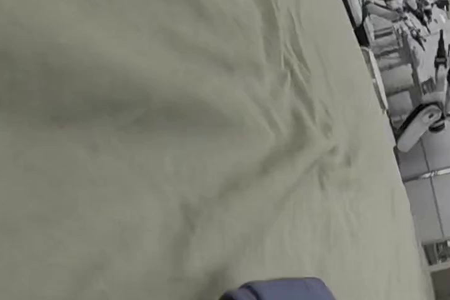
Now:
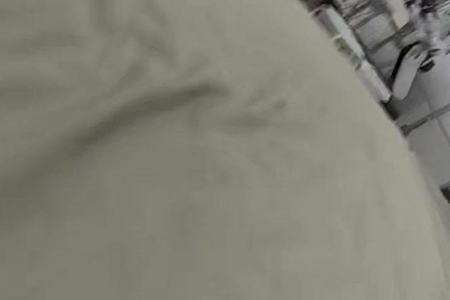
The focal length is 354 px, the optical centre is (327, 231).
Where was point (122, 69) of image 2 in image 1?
[287, 111]
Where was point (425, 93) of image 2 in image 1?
[425, 151]
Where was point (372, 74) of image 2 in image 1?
[387, 122]
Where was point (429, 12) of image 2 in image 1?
out of view
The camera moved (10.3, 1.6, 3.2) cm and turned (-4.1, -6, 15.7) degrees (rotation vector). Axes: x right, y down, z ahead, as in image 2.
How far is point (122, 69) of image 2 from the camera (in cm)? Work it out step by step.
Same point in image 1: (287, 111)
Lens distortion: too large to triangulate
Depth by eye ~ 18.3 cm
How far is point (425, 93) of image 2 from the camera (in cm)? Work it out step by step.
Same point in image 1: (425, 151)
Lens distortion: too large to triangulate
Depth by eye ~ 388.1 cm
